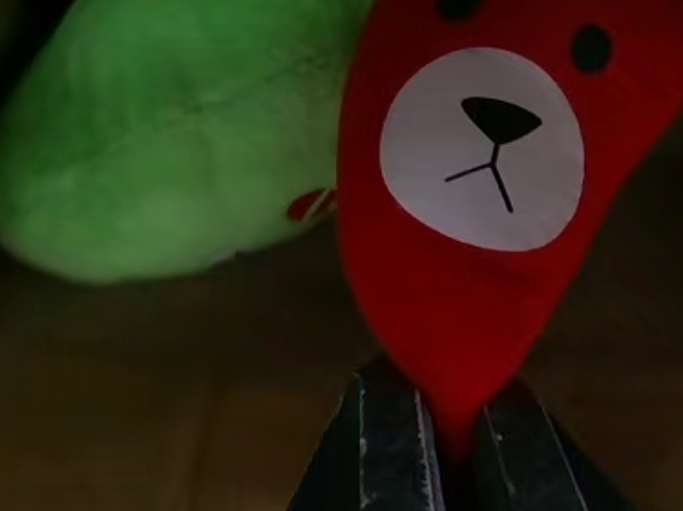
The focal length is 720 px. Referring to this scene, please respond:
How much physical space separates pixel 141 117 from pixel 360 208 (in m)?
0.06

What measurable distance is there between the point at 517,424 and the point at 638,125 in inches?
1.54

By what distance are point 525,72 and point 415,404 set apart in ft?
0.14

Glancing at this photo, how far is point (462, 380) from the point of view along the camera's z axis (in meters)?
0.08

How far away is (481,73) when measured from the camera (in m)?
0.09

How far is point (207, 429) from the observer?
134mm

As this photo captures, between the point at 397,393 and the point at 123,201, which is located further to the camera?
the point at 123,201

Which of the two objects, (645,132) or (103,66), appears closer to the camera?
(645,132)

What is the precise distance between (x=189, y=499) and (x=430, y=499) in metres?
0.07

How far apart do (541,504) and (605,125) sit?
46 mm

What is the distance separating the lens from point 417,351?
0.271ft

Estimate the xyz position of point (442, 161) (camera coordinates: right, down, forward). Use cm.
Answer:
(1.2, -1.1, 8.6)

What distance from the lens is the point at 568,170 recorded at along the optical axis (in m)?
0.09

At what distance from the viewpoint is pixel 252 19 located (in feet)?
0.43

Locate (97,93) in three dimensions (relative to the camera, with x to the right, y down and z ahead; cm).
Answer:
(-4.5, -3.0, 13.7)

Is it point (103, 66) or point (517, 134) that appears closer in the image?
point (517, 134)

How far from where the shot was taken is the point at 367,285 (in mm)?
86

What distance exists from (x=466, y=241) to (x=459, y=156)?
0.034ft

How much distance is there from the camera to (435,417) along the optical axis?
8.0 centimetres

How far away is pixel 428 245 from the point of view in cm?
8.5

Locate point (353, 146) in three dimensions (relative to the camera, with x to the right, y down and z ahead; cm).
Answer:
(0.2, -1.3, 9.1)
